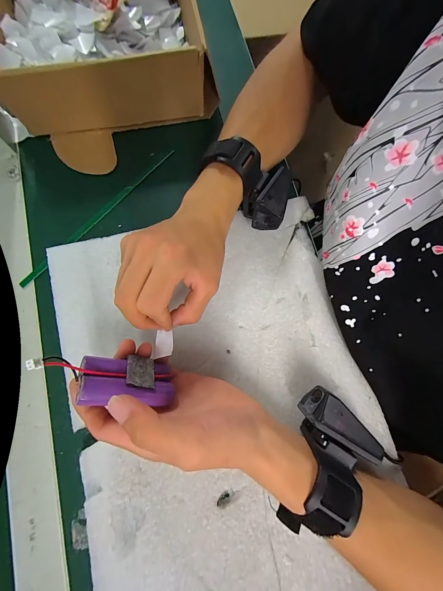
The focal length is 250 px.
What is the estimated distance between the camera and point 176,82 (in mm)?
254

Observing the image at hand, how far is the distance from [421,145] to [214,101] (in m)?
0.223

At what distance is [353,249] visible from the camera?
0.695ft

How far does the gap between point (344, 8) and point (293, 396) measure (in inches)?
13.13

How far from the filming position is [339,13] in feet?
0.670

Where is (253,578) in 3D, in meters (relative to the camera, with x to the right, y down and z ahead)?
(0.027, 0.233, 0.204)

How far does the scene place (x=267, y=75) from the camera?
0.826ft

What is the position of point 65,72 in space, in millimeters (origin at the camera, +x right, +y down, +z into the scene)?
(-140, -200, 223)

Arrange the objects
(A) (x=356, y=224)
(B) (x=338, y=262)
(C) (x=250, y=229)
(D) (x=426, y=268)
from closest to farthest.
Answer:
(D) (x=426, y=268) → (A) (x=356, y=224) → (B) (x=338, y=262) → (C) (x=250, y=229)

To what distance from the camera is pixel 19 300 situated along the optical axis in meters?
0.253

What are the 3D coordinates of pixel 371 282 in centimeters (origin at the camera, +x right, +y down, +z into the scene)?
(13.1, -1.1, 21.8)

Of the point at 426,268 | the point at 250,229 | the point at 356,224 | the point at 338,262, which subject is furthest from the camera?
the point at 250,229

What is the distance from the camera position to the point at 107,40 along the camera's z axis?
28.6 centimetres

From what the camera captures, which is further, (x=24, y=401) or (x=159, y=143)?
(x=159, y=143)

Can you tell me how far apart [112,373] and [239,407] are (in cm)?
9.6

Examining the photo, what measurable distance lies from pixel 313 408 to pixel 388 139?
20.5 centimetres

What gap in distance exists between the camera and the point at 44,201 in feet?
0.920

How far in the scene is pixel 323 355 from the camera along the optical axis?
24.6cm

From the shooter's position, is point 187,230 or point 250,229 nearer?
point 187,230

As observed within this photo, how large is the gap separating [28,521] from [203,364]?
19.8 cm

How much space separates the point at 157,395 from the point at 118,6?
415 mm

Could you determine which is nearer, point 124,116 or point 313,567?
point 313,567

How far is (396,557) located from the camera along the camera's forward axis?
6.63 inches
